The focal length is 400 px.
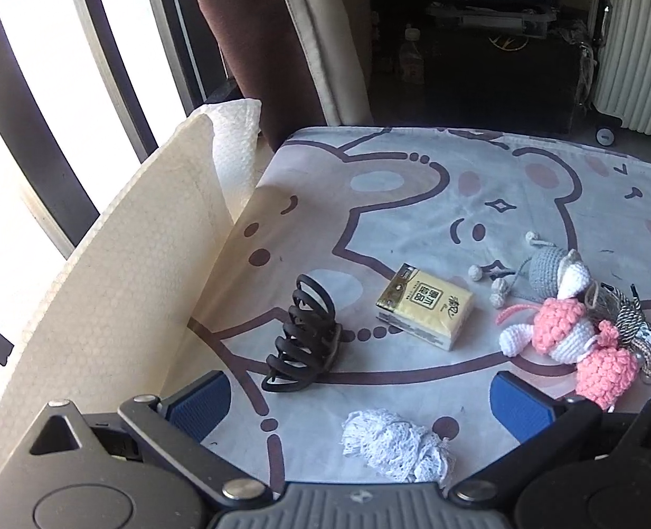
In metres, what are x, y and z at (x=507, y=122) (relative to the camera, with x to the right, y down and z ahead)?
(0.390, -0.318, 0.758)

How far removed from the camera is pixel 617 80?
63.7cm

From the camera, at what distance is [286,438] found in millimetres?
297

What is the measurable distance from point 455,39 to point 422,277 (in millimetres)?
600

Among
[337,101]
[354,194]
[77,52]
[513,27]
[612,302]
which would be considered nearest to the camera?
[612,302]

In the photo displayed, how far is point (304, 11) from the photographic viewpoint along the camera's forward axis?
1.290 feet

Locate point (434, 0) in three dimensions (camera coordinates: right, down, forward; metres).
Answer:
(0.229, -0.599, 0.718)

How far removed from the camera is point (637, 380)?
0.26 m

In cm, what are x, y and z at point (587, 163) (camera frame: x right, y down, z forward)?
(36.2, -14.7, 44.9)

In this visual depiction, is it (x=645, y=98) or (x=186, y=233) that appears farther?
(x=645, y=98)

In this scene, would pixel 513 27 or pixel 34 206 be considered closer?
pixel 34 206

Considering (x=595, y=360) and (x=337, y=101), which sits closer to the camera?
(x=595, y=360)

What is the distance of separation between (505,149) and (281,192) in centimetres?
30.7

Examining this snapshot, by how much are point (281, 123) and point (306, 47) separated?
145 mm

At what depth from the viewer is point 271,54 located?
44.6 centimetres

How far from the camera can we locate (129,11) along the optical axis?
0.37 metres

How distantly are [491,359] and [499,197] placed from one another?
0.22m

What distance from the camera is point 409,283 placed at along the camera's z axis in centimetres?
34.2

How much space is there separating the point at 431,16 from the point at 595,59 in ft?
1.31

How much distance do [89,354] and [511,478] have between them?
0.29 metres

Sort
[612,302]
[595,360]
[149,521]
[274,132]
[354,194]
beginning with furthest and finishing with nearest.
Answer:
[274,132] > [354,194] > [612,302] > [595,360] > [149,521]

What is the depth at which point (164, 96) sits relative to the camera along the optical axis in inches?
19.33

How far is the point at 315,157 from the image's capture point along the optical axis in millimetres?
532
